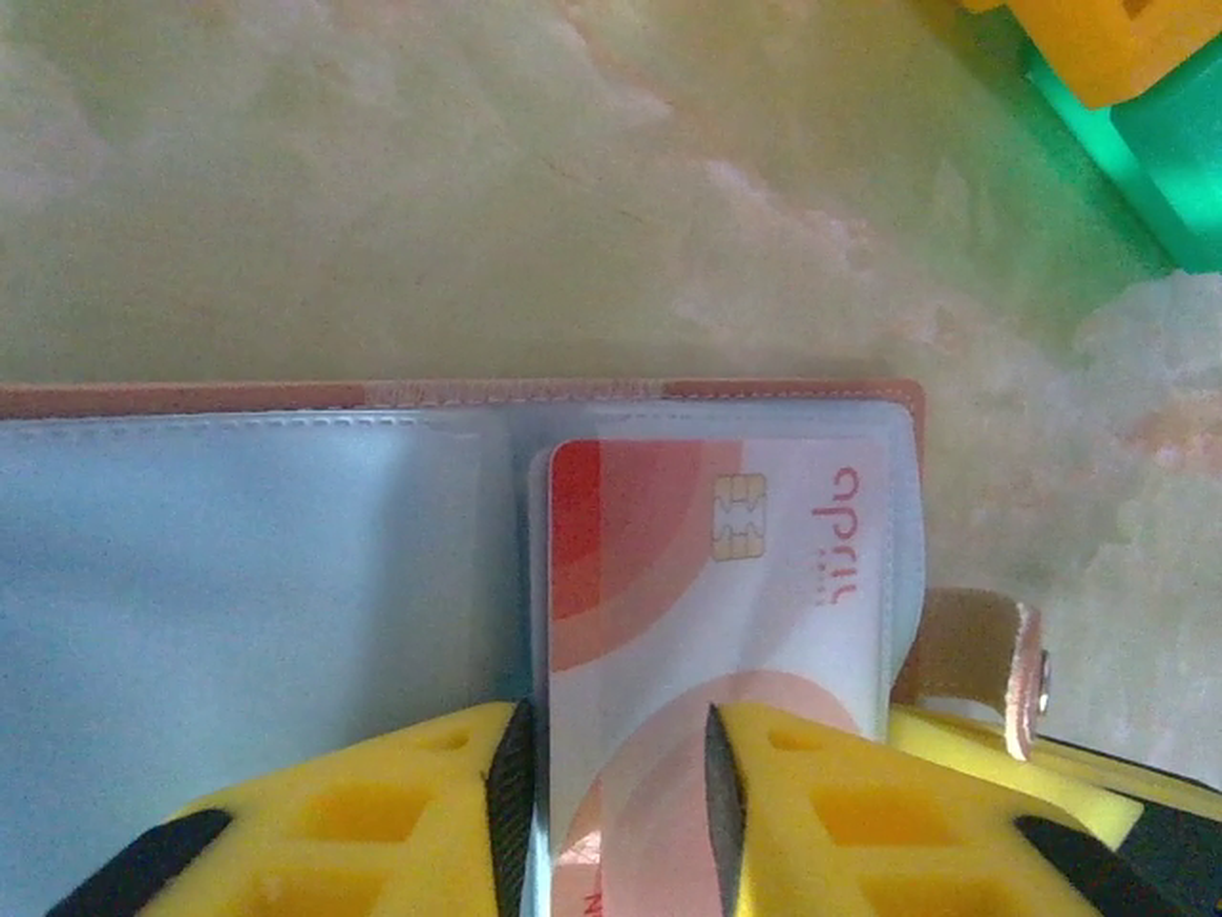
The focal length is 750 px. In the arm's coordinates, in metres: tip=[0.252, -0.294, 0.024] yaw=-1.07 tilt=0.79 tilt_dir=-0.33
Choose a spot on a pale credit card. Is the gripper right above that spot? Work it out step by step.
Pale credit card: at (764, 575)
Going straight down, the gripper lands at: (619, 692)
Gap right in the image ≈ 0.019 m
Gap up in the image ≈ 0.014 m
Image right, in the arm's axes = (cos(yaw), sin(yaw)) = (cos(-1.07), sin(-1.07)) = (0.480, -0.877)
Image up, in the arm's axes = (-sin(yaw), cos(yaw)) = (0.877, 0.480)
Move = gap right × image right + gap up × image up = 0.019 × (0.480, -0.877) + 0.014 × (0.877, 0.480) = (0.021, -0.010) m
Target = tip + move = (0.252, -0.294) + (0.021, -0.010) = (0.273, -0.304) m
Length of the move = √(0.021² + (-0.010)²) = 0.023 m
Lined up (within 0.02 m)? 0.023 ≥ 0.02, so no
